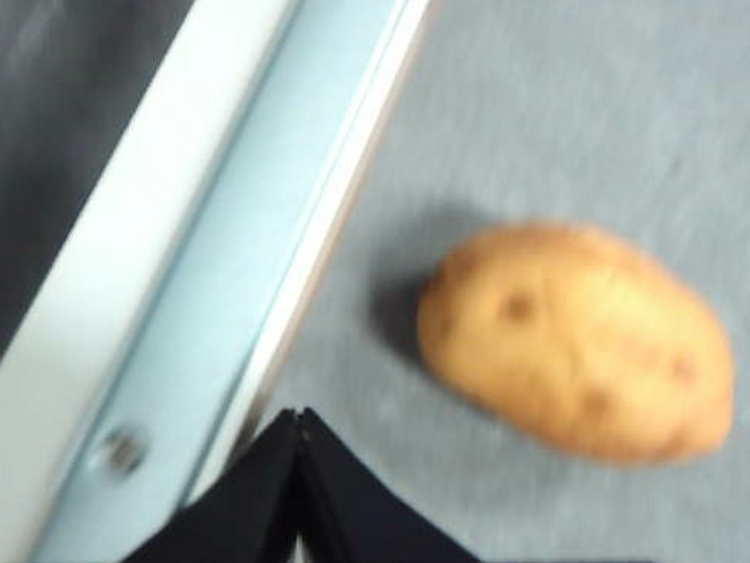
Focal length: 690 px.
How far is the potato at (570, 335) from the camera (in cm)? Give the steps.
Real size: about 9.3 cm
Opposite edges: (443, 260), (729, 428)
Size in pixels = sqrt((729 - 443)^2 + (428 - 260)^2) = 332 px
Depth = focal length * real size / size in pixels = 690 * 9.3 / 332 = 19.3 cm
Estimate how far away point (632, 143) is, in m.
0.26
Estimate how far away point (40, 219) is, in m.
0.22
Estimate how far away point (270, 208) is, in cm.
11.9
